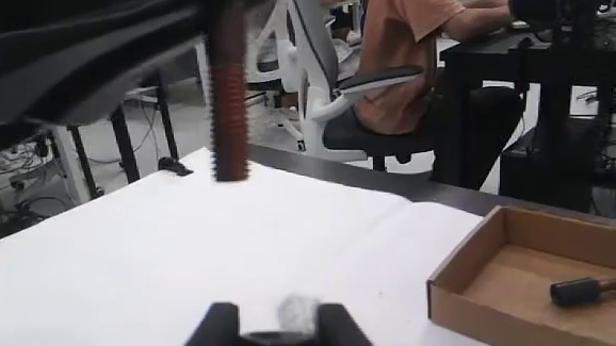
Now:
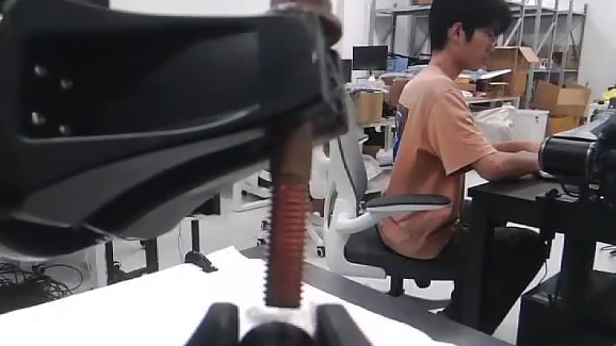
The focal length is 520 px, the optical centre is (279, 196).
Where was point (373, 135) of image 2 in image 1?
[341, 16]
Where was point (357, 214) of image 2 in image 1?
[331, 99]
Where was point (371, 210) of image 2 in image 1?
[345, 92]
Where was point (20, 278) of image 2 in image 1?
[5, 218]
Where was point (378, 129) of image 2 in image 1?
[346, 9]
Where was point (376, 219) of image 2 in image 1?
[351, 101]
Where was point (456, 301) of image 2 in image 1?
[438, 170]
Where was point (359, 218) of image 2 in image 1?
[334, 103]
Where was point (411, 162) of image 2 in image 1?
[380, 34]
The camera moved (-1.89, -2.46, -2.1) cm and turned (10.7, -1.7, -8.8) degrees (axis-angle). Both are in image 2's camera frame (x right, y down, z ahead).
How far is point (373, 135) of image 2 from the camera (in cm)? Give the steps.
Same point in image 1: (341, 16)
Lens distortion: small
Corrected for the turn = (341, 16) rotated by (-10.7, 1.7, 8.8) degrees = (372, 130)
Shift in y = 130 - 135 = -5 px, too small to triangulate
Depth by eye ~ 380.0 cm
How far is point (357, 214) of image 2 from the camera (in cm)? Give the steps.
Same point in image 1: (331, 99)
Lens distortion: small
Corrected for the turn = (331, 99) rotated by (-10.7, 1.7, 8.8) degrees = (352, 207)
Shift in y = 207 - 214 = -7 px, too small to triangulate
Depth by eye ~ 186.8 cm
